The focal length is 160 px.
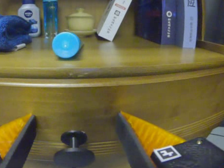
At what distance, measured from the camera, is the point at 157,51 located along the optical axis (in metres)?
0.236

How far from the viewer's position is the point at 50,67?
5.64 inches

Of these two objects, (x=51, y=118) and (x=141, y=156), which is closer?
(x=141, y=156)

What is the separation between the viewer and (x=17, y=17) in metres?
0.211

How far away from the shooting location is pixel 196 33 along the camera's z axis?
274 mm

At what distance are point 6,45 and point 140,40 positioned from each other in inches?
11.30

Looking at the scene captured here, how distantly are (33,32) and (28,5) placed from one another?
87 mm

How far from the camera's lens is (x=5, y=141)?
8.8 centimetres

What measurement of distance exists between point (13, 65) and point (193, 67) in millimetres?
210

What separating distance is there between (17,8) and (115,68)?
424 mm

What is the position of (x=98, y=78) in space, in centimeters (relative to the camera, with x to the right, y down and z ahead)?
(-1.3, -0.6, 15.5)

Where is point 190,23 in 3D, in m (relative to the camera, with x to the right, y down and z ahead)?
(0.161, -0.122, 0.264)

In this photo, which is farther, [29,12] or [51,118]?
[29,12]

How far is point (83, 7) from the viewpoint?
41.8 cm

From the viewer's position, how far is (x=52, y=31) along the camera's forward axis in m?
0.365

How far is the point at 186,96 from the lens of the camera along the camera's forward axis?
6.99 inches

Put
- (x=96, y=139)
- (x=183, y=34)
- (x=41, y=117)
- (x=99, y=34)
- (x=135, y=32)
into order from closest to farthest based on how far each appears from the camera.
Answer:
(x=41, y=117) < (x=96, y=139) < (x=183, y=34) < (x=99, y=34) < (x=135, y=32)
